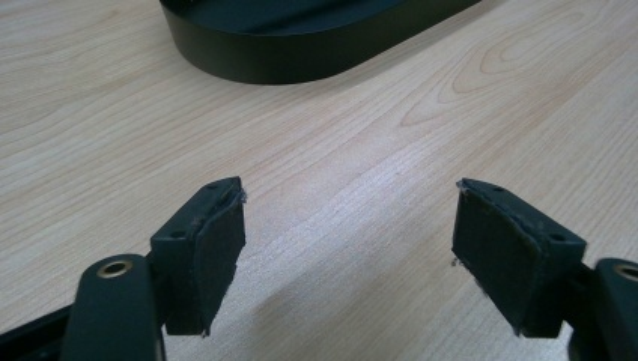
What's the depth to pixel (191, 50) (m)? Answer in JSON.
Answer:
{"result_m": 0.192}
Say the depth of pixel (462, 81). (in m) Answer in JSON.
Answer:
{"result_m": 0.195}
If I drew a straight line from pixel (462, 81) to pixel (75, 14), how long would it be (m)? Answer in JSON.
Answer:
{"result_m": 0.278}
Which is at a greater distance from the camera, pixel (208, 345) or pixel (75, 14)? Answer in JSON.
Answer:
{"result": "pixel (75, 14)"}
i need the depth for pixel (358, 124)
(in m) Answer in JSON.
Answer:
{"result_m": 0.173}
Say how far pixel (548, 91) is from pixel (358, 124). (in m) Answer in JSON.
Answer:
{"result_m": 0.118}
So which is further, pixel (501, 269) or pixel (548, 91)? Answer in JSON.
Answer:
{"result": "pixel (548, 91)"}
